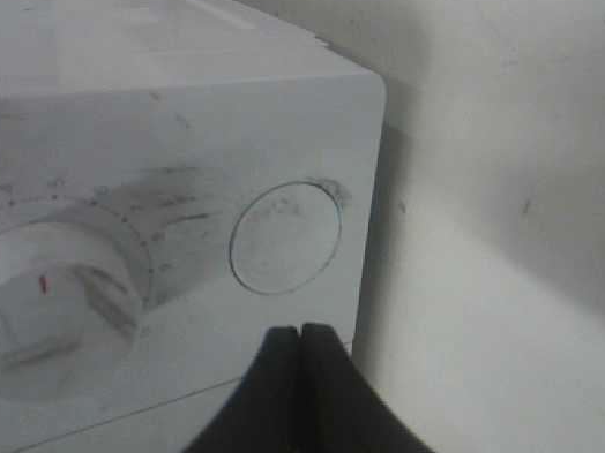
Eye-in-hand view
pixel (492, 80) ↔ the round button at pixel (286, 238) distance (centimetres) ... 7
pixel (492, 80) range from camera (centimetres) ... 15
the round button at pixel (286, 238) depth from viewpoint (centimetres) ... 16
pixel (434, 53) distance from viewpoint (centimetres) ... 16
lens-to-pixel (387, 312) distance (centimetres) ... 21
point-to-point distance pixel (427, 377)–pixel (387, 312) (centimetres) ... 3
